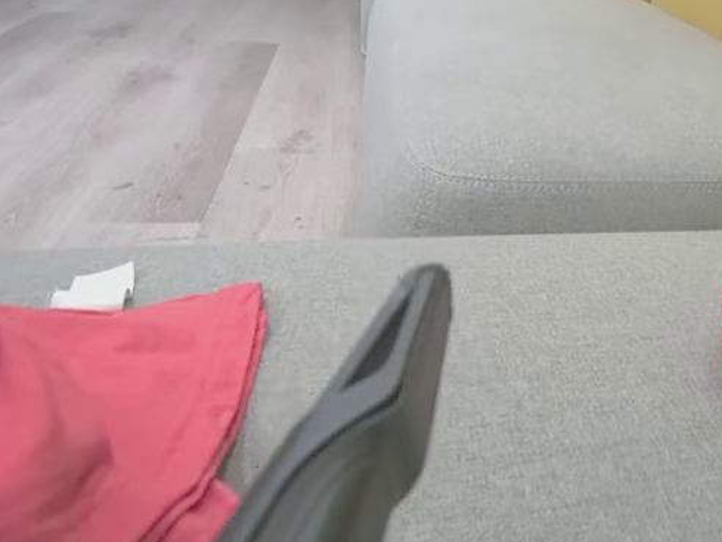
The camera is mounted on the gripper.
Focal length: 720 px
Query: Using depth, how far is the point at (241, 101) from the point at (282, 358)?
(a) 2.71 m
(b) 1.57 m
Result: b
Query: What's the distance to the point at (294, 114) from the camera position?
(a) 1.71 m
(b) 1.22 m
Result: a
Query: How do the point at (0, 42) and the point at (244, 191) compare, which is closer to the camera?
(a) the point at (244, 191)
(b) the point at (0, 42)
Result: a
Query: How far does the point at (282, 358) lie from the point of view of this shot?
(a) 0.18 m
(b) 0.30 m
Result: b
